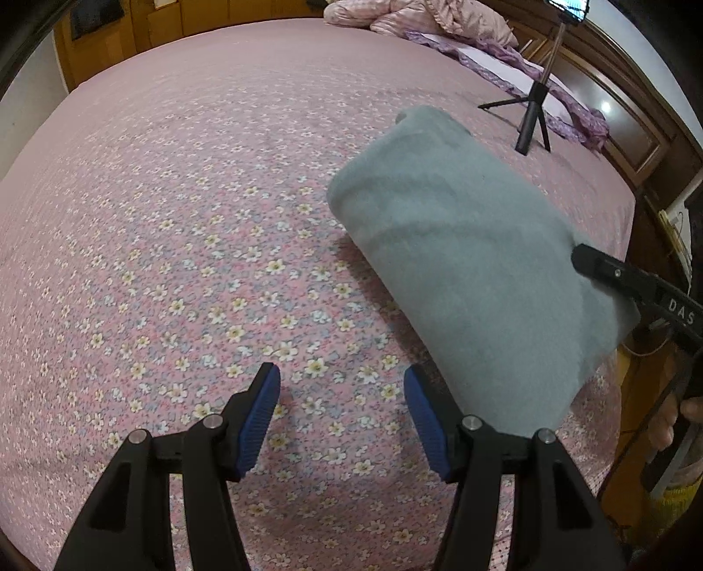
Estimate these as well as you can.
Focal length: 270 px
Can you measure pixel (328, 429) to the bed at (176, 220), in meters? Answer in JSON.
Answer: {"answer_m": 0.169}
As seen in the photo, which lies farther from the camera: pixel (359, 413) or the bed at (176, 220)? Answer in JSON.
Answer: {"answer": "bed at (176, 220)"}
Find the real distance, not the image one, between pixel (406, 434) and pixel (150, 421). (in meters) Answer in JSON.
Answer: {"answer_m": 0.144}
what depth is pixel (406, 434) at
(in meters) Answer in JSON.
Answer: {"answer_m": 0.130}
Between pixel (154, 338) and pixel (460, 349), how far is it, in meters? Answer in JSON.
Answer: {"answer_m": 0.163}
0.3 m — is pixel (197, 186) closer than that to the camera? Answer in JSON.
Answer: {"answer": true}
